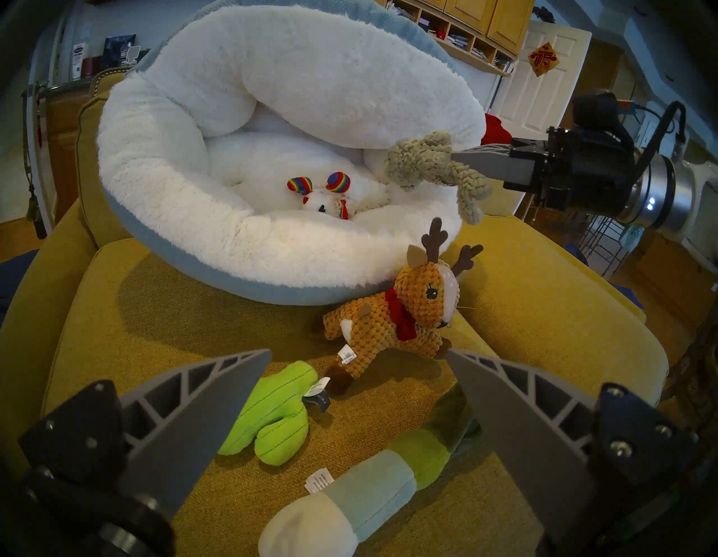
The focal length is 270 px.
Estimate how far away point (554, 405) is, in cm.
6.7
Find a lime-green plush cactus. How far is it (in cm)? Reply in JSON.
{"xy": [273, 416], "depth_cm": 21.0}
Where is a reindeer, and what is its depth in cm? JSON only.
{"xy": [402, 318], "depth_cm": 27.9}
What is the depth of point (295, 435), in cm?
20.9
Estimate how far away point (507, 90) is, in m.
2.25
